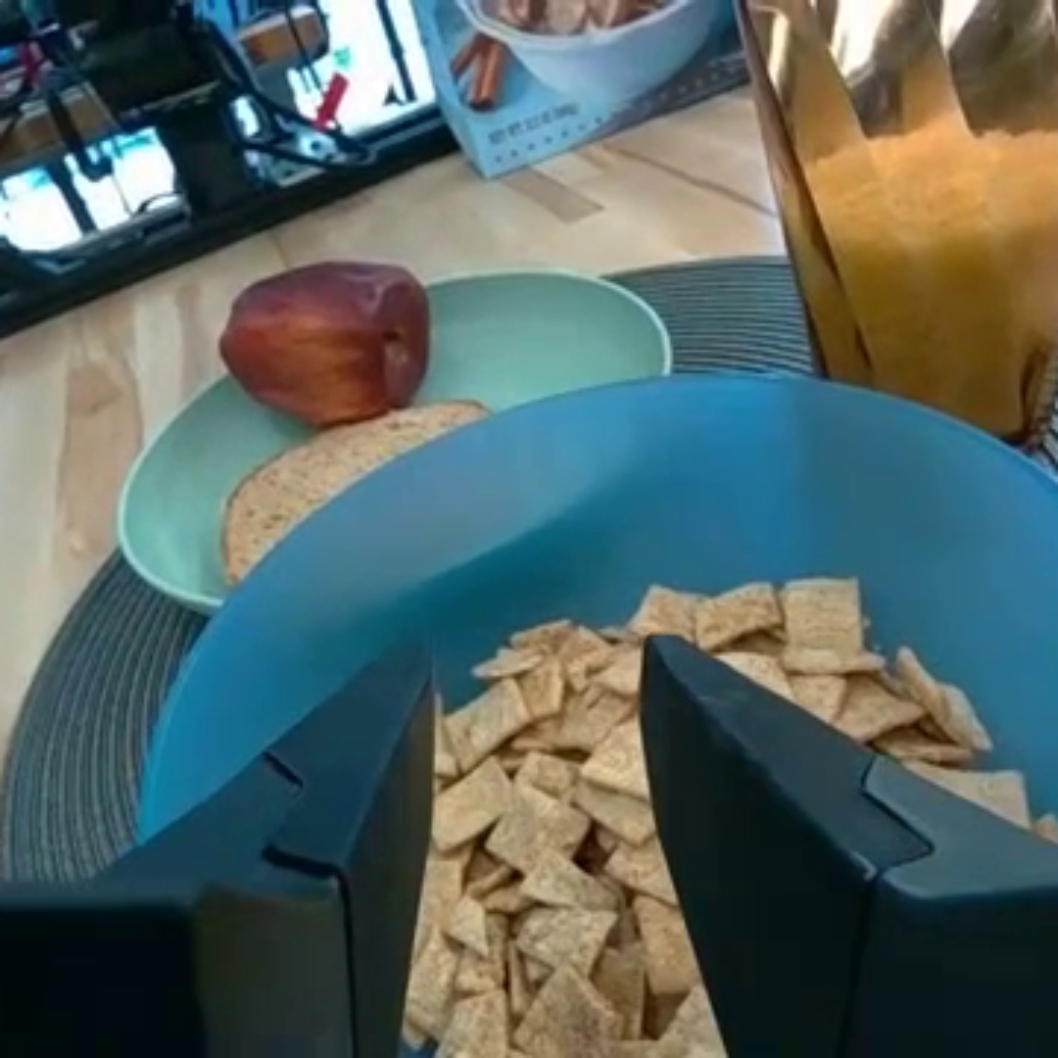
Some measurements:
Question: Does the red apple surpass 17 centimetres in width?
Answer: No

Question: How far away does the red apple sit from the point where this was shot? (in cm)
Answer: 34.4 centimetres

